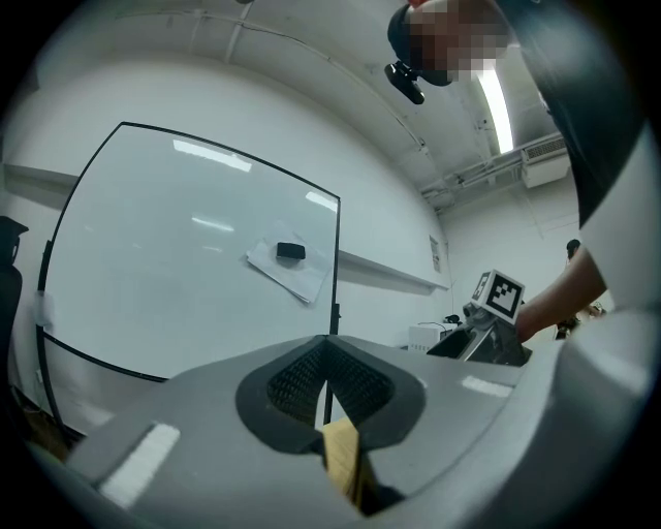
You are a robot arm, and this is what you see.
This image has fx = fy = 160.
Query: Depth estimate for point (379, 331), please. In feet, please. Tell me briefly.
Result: Point (379, 331) sits about 4.2 feet away.
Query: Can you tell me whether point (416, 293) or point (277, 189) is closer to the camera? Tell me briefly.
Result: The closer one is point (277, 189).
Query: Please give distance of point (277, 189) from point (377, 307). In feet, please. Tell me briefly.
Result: About 3.9 feet apart.
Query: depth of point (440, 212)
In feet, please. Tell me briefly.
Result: 9.1 feet, roughly.
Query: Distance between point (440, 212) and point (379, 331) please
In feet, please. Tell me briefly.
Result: Just about 9.6 feet.
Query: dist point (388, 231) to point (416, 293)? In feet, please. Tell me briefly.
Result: The distance is about 3.2 feet.
